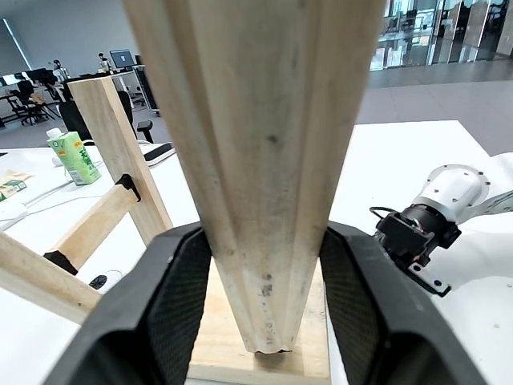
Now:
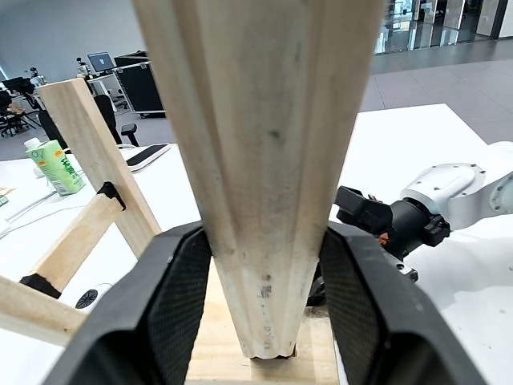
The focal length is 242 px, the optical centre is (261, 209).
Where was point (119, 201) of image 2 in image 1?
[135, 193]
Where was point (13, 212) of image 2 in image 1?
[30, 198]
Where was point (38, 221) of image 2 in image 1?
[54, 208]
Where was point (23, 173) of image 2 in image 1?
[42, 161]
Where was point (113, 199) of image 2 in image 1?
[129, 190]
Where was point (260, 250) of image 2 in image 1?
moved
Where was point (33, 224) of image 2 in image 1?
[49, 210]
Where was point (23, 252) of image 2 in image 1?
[38, 235]
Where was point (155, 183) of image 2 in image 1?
[168, 179]
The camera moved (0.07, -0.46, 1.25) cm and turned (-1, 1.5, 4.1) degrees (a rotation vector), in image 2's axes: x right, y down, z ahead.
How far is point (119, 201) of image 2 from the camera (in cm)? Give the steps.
In image 1: (135, 193)
Lens distortion: small
Without the rotation = (135, 193) rotated by (1, -1.5, -4.1) degrees = (126, 198)
Shift in x = 126 - 119 = 7 px, too small to triangulate
Depth ≈ 22.6 cm
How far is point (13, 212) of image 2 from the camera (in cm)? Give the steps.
In image 1: (30, 198)
Lens distortion: small
Without the rotation = (30, 198) rotated by (1, -1.5, -4.1) degrees = (17, 211)
Shift in x = 17 - 13 = 4 px, too small to triangulate
Depth ≈ 57.6 cm
